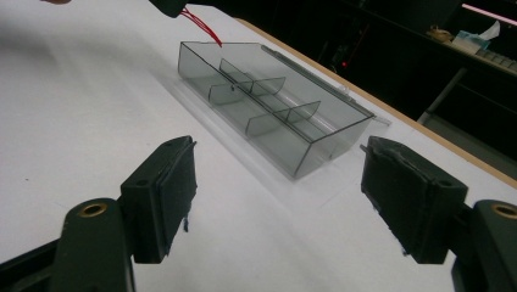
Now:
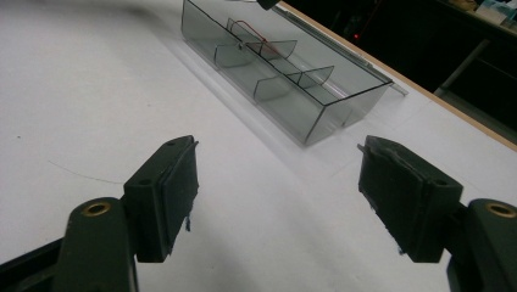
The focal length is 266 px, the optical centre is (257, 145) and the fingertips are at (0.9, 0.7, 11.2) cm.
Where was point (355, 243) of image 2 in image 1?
[343, 273]
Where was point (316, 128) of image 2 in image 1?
[305, 161]
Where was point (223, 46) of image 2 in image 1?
[217, 86]
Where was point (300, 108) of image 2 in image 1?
[289, 143]
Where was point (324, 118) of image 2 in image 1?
[312, 152]
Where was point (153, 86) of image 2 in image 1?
[151, 126]
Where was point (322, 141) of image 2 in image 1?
[311, 174]
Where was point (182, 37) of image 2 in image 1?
[178, 76]
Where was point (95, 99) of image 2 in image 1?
[98, 140]
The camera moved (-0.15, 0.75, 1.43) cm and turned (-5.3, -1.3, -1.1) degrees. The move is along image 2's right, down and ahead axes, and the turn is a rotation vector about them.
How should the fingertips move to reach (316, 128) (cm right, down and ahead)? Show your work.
Same point in image 1: (305, 161)
Lens distortion: small
Without the rotation = (305, 161) rotated by (5.3, 1.3, 1.1) degrees = (311, 137)
Disparity in y = 137 − 128 = 9 px, too small to triangulate
Depth by eye ≈ 19.6 cm
Right of the camera = (x − centre x) × depth / focal length = (316 − 257) × 19.6 / 266 = 4.3 cm
Down from the camera = (y − centre y) × depth / focal length = (128 − 145) × 19.6 / 266 = -1.3 cm
Offset = (right, down, depth) − fingertips = (4.3, -1.3, 19.6) − (0.9, 0.7, 11.2) = (3.4, -2.0, 8.4) cm
Between the fingers? no
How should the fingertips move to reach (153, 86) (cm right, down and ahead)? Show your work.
Same point in image 1: (151, 126)
Lens distortion: small
Without the rotation = (151, 126) rotated by (5.3, 1.3, 1.1) degrees = (157, 99)
Disparity in y = 99 − 86 = 13 px
Pixels from centre = 99 − 145 = -46 px
Depth = (focal length × move down − pixels from centre × move ahead) / disparity = (266 × 0.75 − (-46) × 1.43) / 13 = (199.5 − (-65.78)) / 13 = 265.28 / 13 = 20.4 cm
Right of the camera = (x − centre x) × depth / focal length = (153 − 257) × 20.4 / 266 = -8.0 cm
Down from the camera = (y − centre y) × depth / focal length = (86 − 145) × 20.4 / 266 = -4.5 cm
Offset = (right, down, depth) − fingertips = (-8.0, -4.5, 20.4) − (0.9, 0.7, 11.2) = (-8.9, -5.2, 9.2) cm
Between the fingers? no
